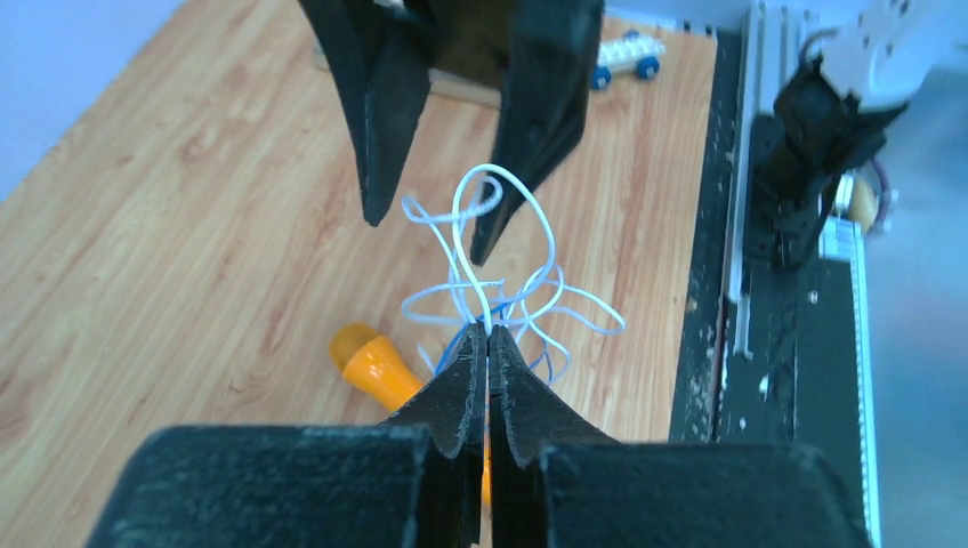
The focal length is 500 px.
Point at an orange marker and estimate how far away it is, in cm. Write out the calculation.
Position in the image: (364, 354)
Opposite edges: (350, 383), (395, 349)
Size in pixels = √((395 − 350)² + (383 − 349)²) = 56 px
True size ≈ 4.4 cm
Distance from the camera = focal length × true size ÷ size in pixels = 500 × 4.4 ÷ 56 = 39.3 cm
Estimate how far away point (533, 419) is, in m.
0.080
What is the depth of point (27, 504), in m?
0.386
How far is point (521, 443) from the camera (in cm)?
6.8
